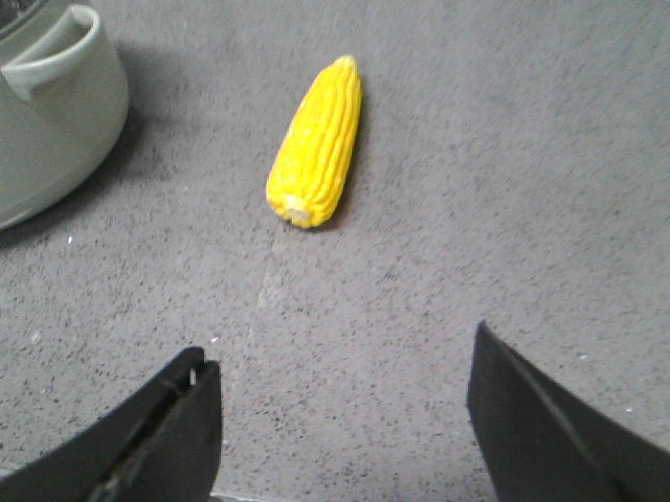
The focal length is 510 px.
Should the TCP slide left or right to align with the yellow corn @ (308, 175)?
left

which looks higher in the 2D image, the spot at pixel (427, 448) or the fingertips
the fingertips

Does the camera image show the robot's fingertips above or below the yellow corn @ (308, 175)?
below

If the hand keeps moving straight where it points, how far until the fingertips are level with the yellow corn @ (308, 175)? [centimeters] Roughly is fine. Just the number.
24

